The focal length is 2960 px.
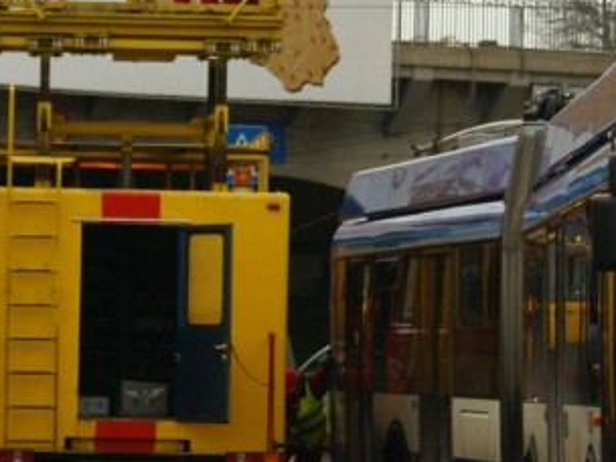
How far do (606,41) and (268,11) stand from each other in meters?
40.5

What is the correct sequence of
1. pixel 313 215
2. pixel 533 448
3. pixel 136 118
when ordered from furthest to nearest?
pixel 313 215
pixel 136 118
pixel 533 448

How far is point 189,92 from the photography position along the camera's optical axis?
4743 cm

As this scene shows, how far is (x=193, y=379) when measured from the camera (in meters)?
21.2

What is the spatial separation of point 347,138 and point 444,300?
2823 cm

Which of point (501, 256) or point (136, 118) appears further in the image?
point (136, 118)

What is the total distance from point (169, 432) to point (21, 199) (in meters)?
1.96

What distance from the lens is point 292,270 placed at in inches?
2456

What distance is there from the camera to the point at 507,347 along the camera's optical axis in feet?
65.9

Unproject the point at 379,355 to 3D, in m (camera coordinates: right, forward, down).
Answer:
(0.58, 23.93, 1.01)

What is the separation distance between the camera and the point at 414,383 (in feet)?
75.0

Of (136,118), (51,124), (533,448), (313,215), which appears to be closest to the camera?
(533,448)

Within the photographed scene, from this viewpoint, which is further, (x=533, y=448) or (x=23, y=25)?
(x=23, y=25)

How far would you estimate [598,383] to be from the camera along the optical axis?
14.9 meters

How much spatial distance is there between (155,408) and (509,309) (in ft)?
11.1

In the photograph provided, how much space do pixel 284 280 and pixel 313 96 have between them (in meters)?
27.1

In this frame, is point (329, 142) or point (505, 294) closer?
point (505, 294)

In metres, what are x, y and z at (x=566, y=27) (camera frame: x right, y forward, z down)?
(4.62, 52.88, -3.64)

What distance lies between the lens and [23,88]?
46.8 metres

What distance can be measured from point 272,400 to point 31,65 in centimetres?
2654

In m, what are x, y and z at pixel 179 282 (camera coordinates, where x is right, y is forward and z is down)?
(-0.93, 21.34, 0.37)

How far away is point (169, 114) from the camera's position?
162ft

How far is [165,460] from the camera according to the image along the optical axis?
20.9 metres
